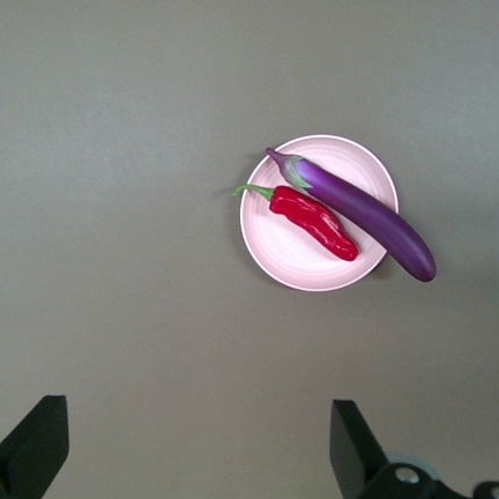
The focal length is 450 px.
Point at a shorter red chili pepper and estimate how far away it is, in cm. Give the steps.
Pixel: (302, 210)
Opposite edges: (258, 186), (357, 247)
Size in the image = sqrt((357 - 258)**2 + (247 - 186)**2) = 116 px
Physical size ~ 14.8 cm
Distance from the camera = focal length * physical size / size in the image = 450 * 14.8 / 116 = 57.4 cm
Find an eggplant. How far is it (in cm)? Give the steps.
Pixel: (335, 193)
Opposite edges: (284, 154), (435, 267)
Size in the image = sqrt((435 - 284)**2 + (267 - 154)**2) = 189 px
Physical size ~ 22.4 cm
Distance from the camera = focal length * physical size / size in the image = 450 * 22.4 / 189 = 53.3 cm
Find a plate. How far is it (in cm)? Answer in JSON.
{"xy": [278, 245], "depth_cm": 59.6}
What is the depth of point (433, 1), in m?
0.540
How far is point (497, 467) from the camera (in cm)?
63.9
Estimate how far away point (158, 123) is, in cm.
58.4
